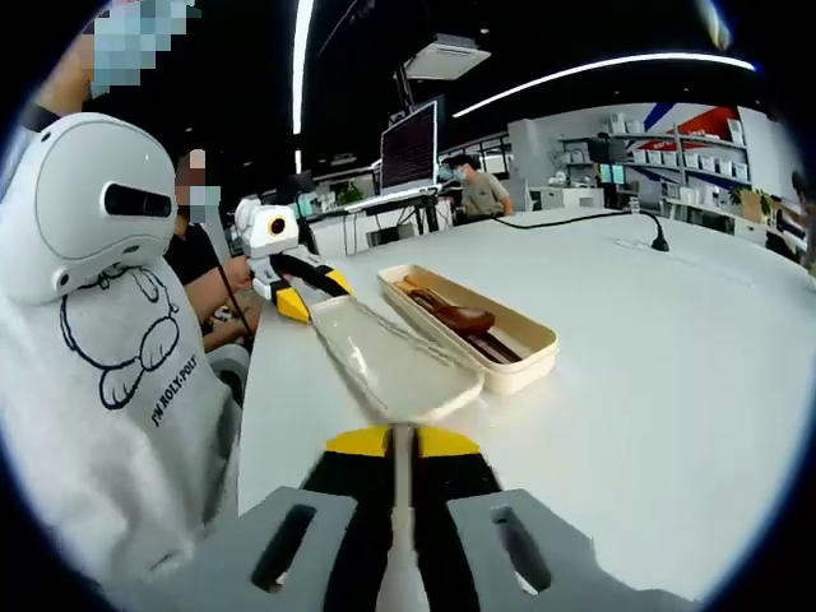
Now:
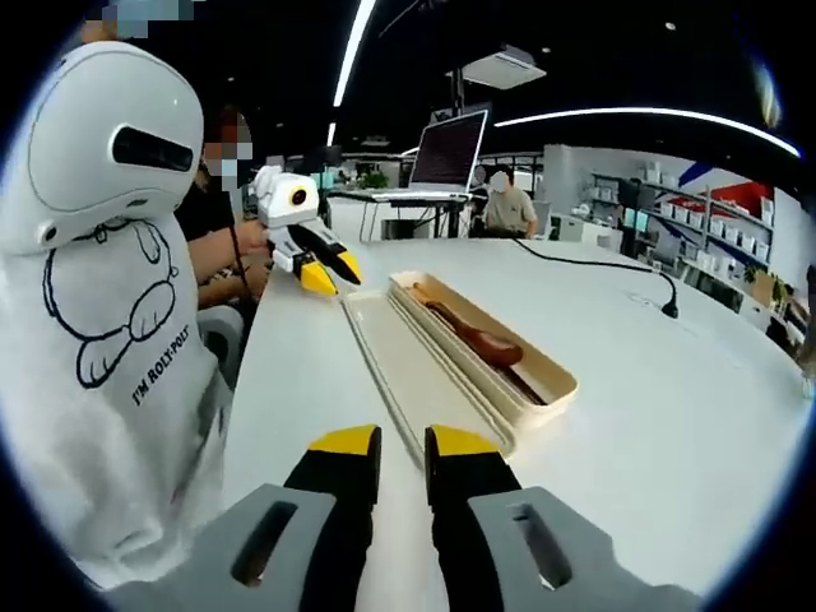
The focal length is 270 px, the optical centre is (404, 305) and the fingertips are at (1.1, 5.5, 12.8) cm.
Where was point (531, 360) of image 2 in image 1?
[507, 322]
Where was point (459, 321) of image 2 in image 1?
[440, 302]
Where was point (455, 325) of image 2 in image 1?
[434, 306]
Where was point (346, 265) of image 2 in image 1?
[335, 282]
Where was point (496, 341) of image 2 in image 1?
[473, 312]
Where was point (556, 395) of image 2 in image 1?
[533, 350]
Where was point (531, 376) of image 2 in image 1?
[508, 337]
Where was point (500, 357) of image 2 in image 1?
[475, 326]
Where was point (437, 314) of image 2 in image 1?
[420, 300]
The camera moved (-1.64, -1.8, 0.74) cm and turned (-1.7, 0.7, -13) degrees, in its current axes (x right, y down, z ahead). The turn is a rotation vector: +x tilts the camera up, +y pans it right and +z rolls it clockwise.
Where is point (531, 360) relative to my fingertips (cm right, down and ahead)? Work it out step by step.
Same point in image 1: (507, 322)
Lens distortion: too large to triangulate
Depth ≈ 17.9 cm
Right of the camera ≈ 9.2 cm
Down from the camera ≈ 4.0 cm
Offset = (right, down, depth) - fingertips = (9.2, 4.0, 17.9) - (1.1, 5.5, 12.8) = (8.1, -1.5, 5.1) cm
Would closing now pinch that exact spot? no
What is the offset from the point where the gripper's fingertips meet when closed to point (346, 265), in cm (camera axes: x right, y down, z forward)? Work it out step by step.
Same point in image 1: (335, 282)
Lens distortion: small
Corrected for the turn = (335, 282) rotated by (1.7, -0.7, 13) degrees = (339, 258)
Parallax in x = 339 - 346 = -7 px, too small to triangulate
Depth ≈ 32.0 cm
Right of the camera ≈ -7.1 cm
Down from the camera ≈ -4.8 cm
Offset = (right, down, depth) - fingertips = (-7.1, -4.8, 32.0) - (1.1, 5.5, 12.8) = (-8.2, -10.3, 19.2) cm
Would closing now pinch that exact spot? no
